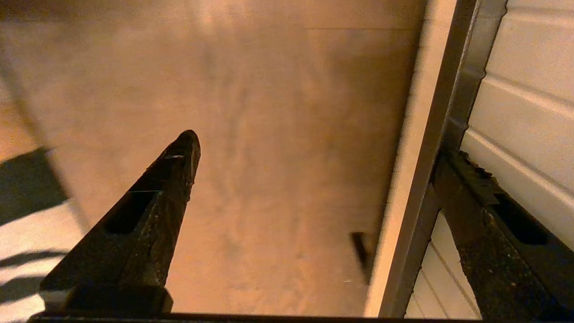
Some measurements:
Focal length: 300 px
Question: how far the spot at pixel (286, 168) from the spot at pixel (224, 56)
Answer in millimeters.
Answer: About 174 millimeters

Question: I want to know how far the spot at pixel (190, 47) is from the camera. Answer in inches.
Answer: About 13.5 inches

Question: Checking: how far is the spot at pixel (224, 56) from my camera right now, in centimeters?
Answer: About 34.8 centimeters

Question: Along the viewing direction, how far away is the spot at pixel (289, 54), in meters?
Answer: About 0.347 meters

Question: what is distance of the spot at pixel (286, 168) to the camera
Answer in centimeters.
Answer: About 43.2 centimeters

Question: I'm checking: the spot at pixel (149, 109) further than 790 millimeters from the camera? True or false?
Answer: False

